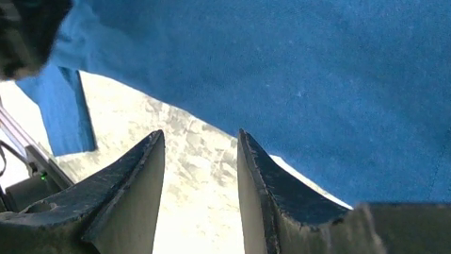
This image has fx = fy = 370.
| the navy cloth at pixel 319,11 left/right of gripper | right |
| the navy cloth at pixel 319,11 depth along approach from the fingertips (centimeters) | 5.6 |
